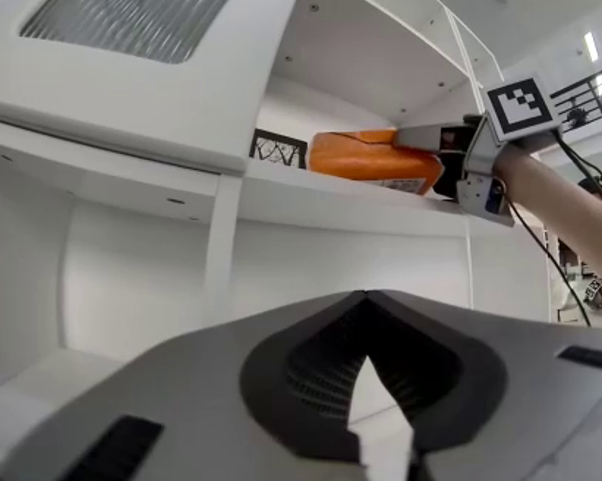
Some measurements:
Does this frame include the pack? Answer yes or no.
yes
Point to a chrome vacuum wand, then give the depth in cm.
not found
pixel (x=510, y=10) further than 60 cm from cam
Answer yes or no.
yes
